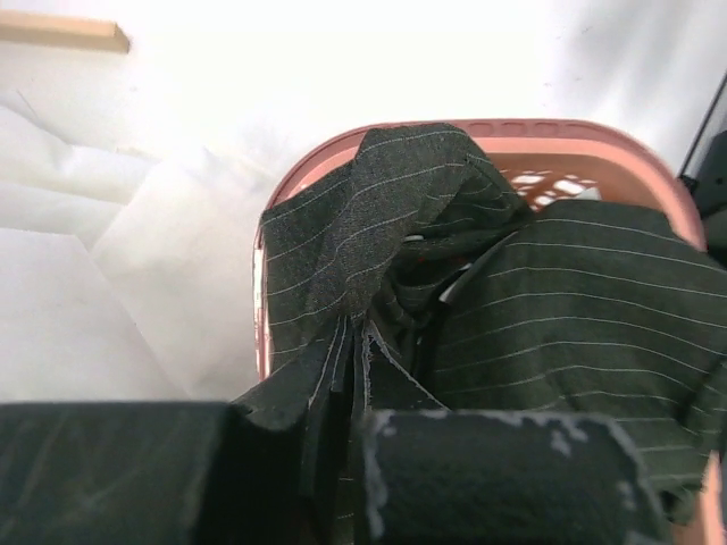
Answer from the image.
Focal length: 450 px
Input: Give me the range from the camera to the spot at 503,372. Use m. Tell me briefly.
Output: Looks like 0.210 meters.
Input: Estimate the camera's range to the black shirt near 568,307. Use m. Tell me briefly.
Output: About 0.205 meters.
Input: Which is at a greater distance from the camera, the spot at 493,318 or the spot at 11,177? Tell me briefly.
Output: The spot at 11,177 is the farther one.
